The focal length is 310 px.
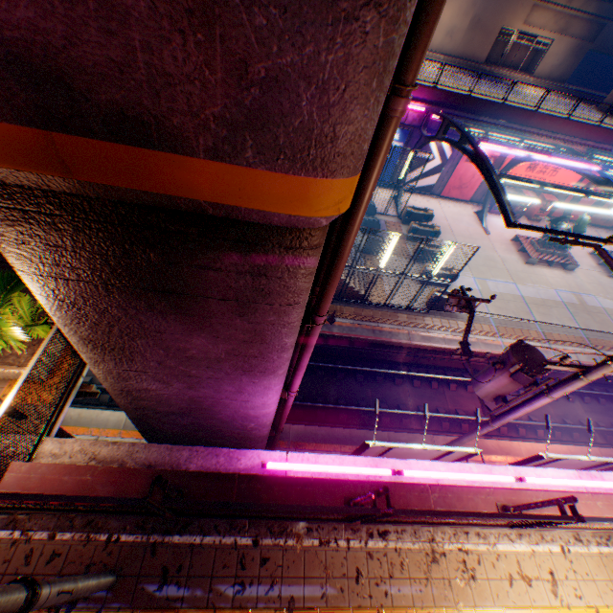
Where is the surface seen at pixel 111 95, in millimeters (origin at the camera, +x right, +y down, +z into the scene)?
(-1120, -1214, 1762)

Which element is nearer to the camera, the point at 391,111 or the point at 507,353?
the point at 391,111

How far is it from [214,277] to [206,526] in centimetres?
425

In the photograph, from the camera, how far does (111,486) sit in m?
4.16

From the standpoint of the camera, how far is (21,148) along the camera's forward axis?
78.9 inches

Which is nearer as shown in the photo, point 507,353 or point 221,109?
point 221,109

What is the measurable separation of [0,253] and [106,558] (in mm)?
7036

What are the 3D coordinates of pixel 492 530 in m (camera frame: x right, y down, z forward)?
(3.37, 4.04, 5.54)

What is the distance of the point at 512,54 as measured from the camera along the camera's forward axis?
36281mm

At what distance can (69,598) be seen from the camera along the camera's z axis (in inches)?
125

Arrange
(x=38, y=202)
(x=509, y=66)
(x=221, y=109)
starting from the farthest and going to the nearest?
1. (x=509, y=66)
2. (x=38, y=202)
3. (x=221, y=109)

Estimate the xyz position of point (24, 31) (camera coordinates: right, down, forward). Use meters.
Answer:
(-1.43, -1.39, 1.55)

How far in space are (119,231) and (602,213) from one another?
3714cm

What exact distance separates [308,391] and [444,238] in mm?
15566

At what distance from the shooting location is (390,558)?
5.04 meters

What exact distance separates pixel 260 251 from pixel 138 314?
177cm

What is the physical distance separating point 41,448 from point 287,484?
4.00 metres

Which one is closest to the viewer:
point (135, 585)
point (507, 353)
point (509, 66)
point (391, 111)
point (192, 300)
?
point (391, 111)

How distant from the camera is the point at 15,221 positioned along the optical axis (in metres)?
2.52

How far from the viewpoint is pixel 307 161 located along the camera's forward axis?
2053mm

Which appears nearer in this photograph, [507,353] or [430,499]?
[430,499]

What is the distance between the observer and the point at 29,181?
222 centimetres

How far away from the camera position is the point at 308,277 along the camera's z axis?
10.2 ft
